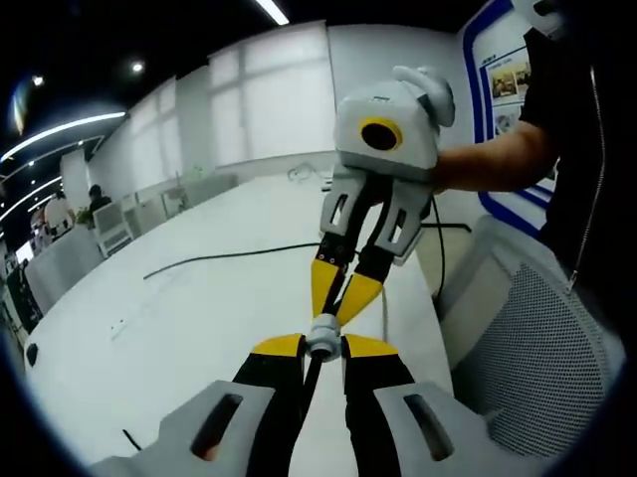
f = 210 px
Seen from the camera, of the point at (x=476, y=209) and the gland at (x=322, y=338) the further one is the point at (x=476, y=209).
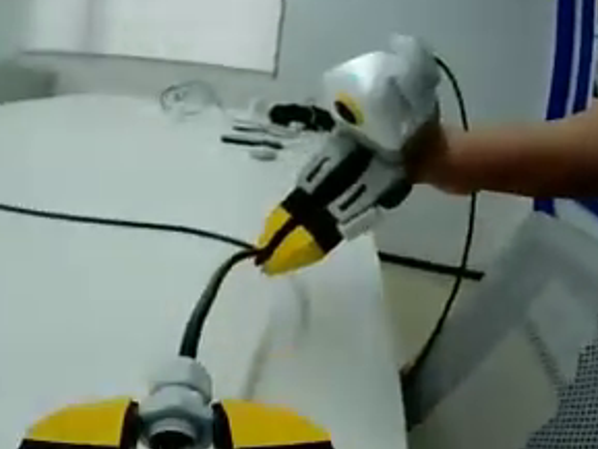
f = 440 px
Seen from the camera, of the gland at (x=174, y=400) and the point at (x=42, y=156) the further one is the point at (x=42, y=156).
